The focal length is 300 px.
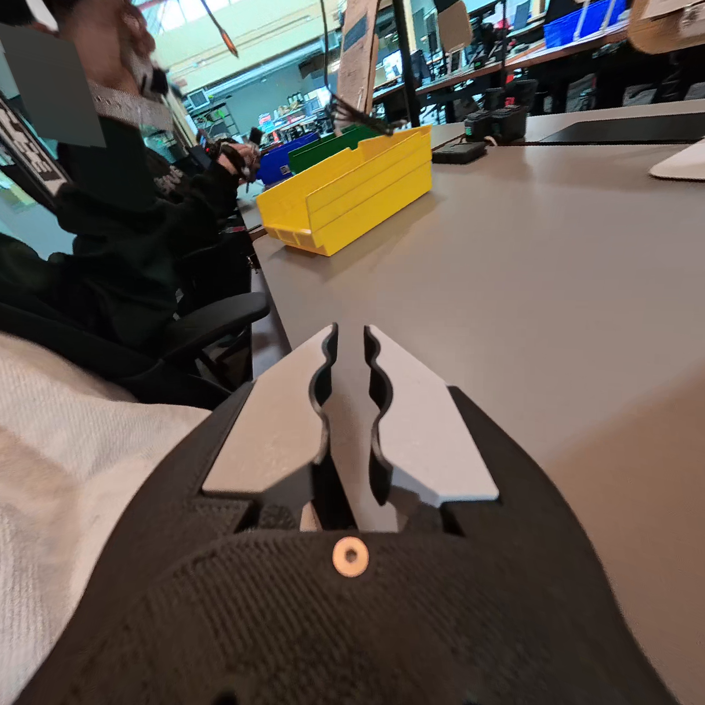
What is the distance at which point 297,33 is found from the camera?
16.287ft

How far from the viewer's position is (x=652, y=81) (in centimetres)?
140.9

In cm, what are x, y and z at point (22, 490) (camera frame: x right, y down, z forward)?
(-17.2, 7.2, 15.4)

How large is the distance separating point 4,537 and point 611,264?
0.455 metres

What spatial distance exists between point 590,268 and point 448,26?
297.3 centimetres

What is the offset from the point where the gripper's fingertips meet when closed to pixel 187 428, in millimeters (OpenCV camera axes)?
(-142, 80, 103)

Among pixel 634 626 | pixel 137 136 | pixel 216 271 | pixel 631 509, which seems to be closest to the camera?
pixel 634 626

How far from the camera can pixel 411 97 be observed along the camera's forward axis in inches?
57.33

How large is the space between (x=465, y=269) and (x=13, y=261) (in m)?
0.458

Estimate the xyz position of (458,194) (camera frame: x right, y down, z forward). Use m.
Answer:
(0.188, -0.279, 0.523)

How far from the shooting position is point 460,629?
0.042 metres

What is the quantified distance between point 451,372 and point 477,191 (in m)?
0.414

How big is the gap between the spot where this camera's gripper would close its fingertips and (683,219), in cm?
36.8

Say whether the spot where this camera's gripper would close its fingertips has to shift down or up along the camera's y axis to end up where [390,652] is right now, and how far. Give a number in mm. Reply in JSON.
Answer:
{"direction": "down", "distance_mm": 55}

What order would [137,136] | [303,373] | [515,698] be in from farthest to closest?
1. [137,136]
2. [303,373]
3. [515,698]

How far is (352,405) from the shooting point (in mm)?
256

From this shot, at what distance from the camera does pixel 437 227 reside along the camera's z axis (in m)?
0.456

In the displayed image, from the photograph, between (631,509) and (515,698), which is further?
(631,509)

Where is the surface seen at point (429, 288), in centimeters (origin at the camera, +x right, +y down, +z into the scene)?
(9.0, -7.5, 34.5)

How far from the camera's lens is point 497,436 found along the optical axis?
77 mm

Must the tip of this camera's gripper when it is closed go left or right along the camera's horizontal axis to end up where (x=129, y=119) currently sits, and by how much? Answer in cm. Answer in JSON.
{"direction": "left", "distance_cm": 22.9}

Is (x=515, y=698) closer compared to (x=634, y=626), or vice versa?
(x=515, y=698)

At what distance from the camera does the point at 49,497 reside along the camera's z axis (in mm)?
164

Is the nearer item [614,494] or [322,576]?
[322,576]

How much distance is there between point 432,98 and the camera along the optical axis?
8.624ft

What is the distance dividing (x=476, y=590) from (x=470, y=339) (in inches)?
9.50

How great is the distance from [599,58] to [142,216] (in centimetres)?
227.8
